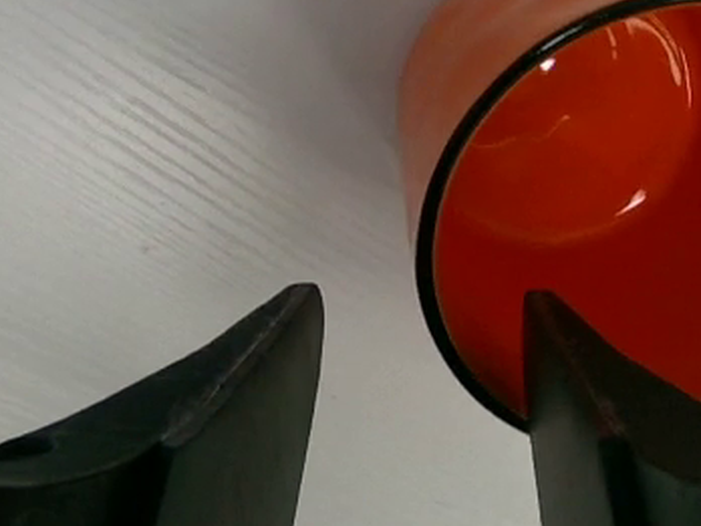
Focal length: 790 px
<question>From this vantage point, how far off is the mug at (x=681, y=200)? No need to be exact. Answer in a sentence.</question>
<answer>Relative to the camera, the mug at (x=681, y=200) sits at a depth of 174mm.</answer>
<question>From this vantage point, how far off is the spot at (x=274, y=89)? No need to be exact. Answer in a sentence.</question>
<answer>Relative to the camera, the spot at (x=274, y=89) sits at a depth of 194mm.</answer>
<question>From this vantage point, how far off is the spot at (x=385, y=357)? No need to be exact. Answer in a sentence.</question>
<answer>Relative to the camera, the spot at (x=385, y=357) sits at a depth of 232mm.</answer>
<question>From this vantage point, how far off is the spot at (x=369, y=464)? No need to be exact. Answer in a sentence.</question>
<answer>Relative to the camera, the spot at (x=369, y=464) sits at a depth of 250mm.</answer>
